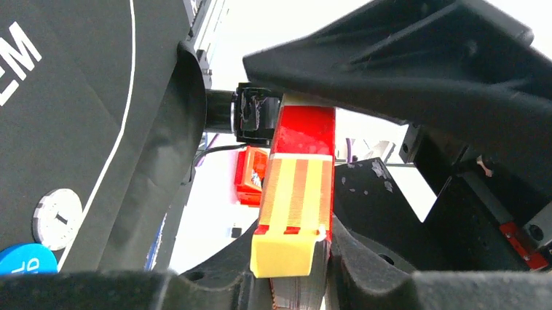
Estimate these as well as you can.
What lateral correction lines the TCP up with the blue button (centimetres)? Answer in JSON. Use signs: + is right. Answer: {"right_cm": -15.3}
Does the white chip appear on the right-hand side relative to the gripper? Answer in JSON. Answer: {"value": false}
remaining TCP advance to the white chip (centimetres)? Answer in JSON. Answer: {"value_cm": 2.5}
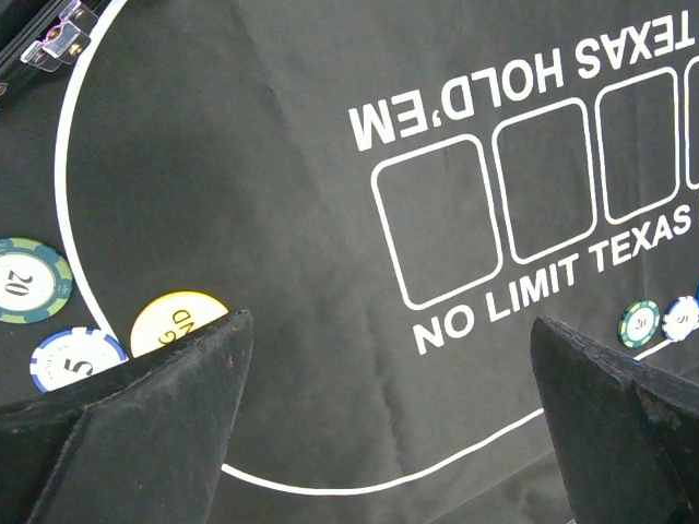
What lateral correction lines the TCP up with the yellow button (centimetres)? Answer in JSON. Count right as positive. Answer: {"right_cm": -10.6}
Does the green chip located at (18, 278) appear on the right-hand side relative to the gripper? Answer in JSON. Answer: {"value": false}
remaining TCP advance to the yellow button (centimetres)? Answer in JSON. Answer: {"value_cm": 5.3}
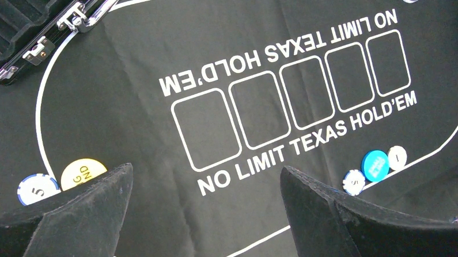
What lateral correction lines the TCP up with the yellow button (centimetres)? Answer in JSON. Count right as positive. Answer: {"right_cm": -13.7}
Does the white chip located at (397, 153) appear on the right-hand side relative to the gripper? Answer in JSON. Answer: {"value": true}
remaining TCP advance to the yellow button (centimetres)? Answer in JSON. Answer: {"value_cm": 7.1}
